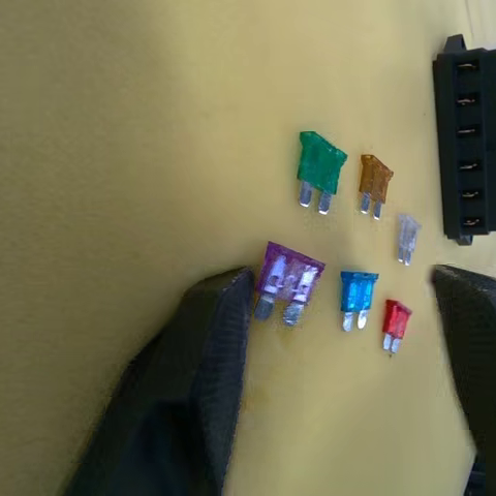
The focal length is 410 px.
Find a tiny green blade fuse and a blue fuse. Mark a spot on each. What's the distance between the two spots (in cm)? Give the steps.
Tiny green blade fuse: at (320, 162), depth ≈ 11.4 cm
Blue fuse: at (358, 283), depth ≈ 13.2 cm
Difference across the image ≈ 3.8 cm
Depth difference = 13.2 − 11.4 = 1.8 cm
Distance = √(difference across the image² + depth difference²) = √(3.8² + 1.8²) = 4.2 cm
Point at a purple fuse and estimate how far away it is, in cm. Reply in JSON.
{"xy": [288, 278], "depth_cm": 10.3}
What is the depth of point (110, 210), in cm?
7.0
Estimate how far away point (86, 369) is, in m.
0.067
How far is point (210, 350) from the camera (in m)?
0.061
